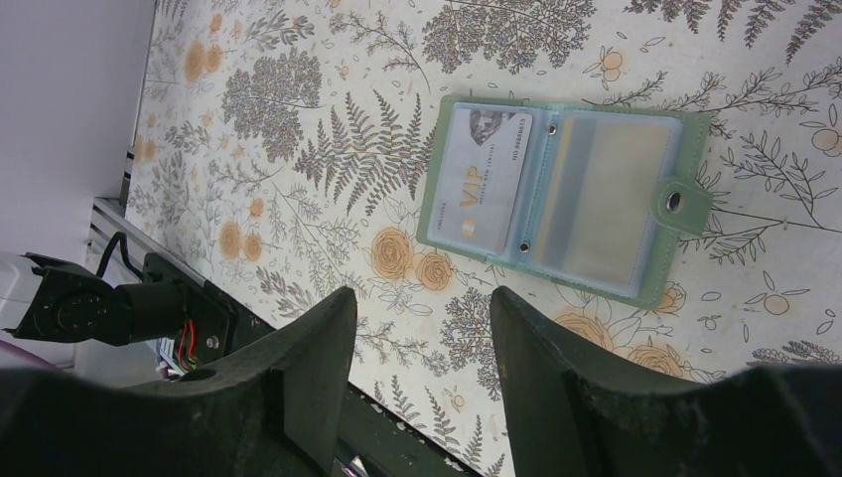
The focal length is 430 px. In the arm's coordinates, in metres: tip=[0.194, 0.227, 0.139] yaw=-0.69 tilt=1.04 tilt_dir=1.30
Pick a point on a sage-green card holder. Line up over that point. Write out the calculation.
Sage-green card holder: pixel (565, 198)
Spot straight below the gripper: (550, 279)
Offset right in the picture: about 0.012 m
Offset up in the picture: about 0.046 m
Picture right, in the arm's axes = (cos(yaw), sin(yaw)) = (cos(-0.69), sin(-0.69)) = (0.771, -0.637)
Picture up, in the arm's axes = (-sin(yaw), cos(yaw)) = (0.637, 0.771)
Move = offset right * picture right + offset up * picture up = 0.012 * (0.771, -0.637) + 0.046 * (0.637, 0.771) = (0.039, 0.028) m
Goal = tip + move = (0.194, 0.227) + (0.039, 0.028) = (0.233, 0.255) m
Length of the move = sqrt(0.039^2 + 0.028^2) = 0.048 m
Lined up already (within 0.02 m)? 0.048 >= 0.02, so no
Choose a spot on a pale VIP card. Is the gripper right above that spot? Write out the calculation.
Pale VIP card: pixel (490, 131)
Spot straight below the gripper: (550, 279)
Offset right in the picture: about -0.034 m
Offset up in the picture: about 0.091 m
Picture right, in the arm's axes = (cos(yaw), sin(yaw)) = (cos(-0.69), sin(-0.69)) = (0.771, -0.637)
Picture up, in the arm's axes = (-sin(yaw), cos(yaw)) = (0.637, 0.771)
Move = offset right * picture right + offset up * picture up = -0.034 * (0.771, -0.637) + 0.091 * (0.637, 0.771) = (0.032, 0.092) m
Goal = tip + move = (0.194, 0.227) + (0.032, 0.092) = (0.226, 0.319) m
Length of the move = sqrt(0.032^2 + 0.092^2) = 0.097 m
Lined up (within 0.02 m)? 0.097 >= 0.02, so no
